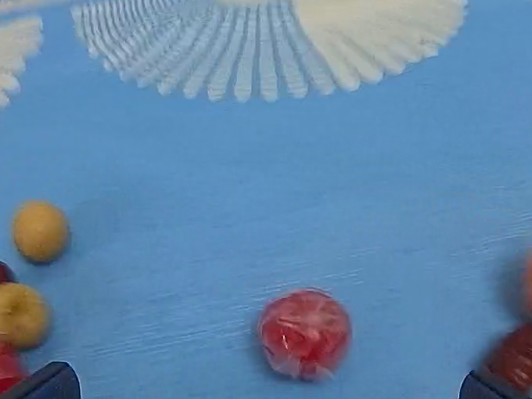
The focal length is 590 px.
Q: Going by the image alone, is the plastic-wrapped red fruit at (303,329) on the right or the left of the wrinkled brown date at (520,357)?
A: Left.
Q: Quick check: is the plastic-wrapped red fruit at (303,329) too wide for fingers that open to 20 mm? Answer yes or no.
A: Yes.
